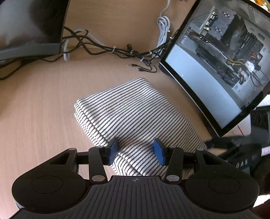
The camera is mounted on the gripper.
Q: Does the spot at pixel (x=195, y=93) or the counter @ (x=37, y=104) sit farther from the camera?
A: the spot at pixel (x=195, y=93)
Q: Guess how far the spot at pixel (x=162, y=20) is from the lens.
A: 35.7 centimeters
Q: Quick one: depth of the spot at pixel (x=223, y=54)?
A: 26.5 centimeters
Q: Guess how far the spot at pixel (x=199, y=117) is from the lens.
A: 35.5 centimeters
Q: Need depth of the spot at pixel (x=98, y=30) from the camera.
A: 31.9 centimeters
